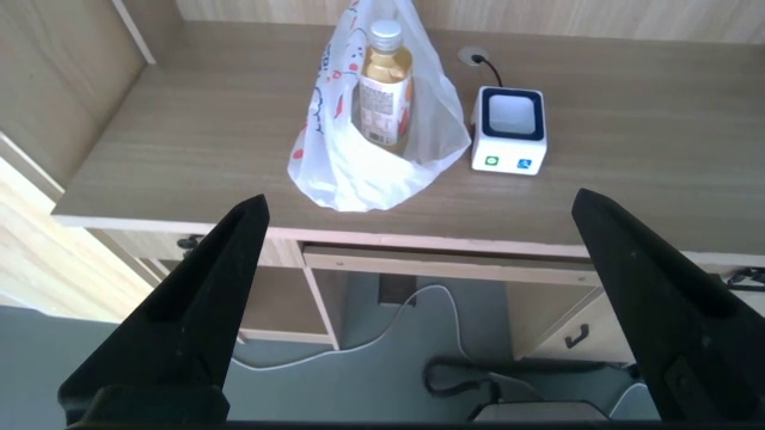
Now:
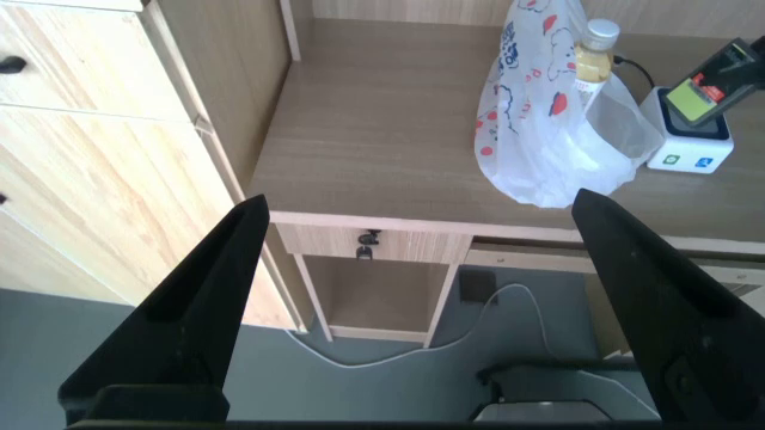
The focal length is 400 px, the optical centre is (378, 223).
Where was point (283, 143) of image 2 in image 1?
[112, 148]
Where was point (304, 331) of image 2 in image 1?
hidden
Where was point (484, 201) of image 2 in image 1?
[300, 205]
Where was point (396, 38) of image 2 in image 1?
[261, 41]
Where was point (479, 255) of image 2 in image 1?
[318, 258]
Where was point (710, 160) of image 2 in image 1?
[530, 161]
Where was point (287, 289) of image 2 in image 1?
hidden
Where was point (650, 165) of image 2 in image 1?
[474, 166]
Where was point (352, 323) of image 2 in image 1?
[256, 325]
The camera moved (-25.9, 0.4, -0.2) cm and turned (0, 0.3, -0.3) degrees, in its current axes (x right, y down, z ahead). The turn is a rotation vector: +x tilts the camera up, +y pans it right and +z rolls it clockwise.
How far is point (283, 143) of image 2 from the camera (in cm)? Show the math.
Same point in image 1: (112, 148)
Lens distortion: small
With the camera's turn undone = (112, 148) rotated by (0, -0.3, 0.3) degrees = (109, 146)
Disparity in x = 109 − 283 = -174 px
Pixels from centre = 109 − 378 = -269 px
Depth = (focal length × move right − pixels from centre × move ahead) ÷ disparity = (400 × (-25.9) − (-269) × (-0.2)) ÷ (-174) = (-10360 − 53.8) ÷ (-174) = -10413.8 ÷ (-174) = 59.8 cm
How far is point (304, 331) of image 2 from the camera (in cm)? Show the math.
Same point in image 1: hidden, so can't triangulate
Depth by eye ≈ 112.7 cm
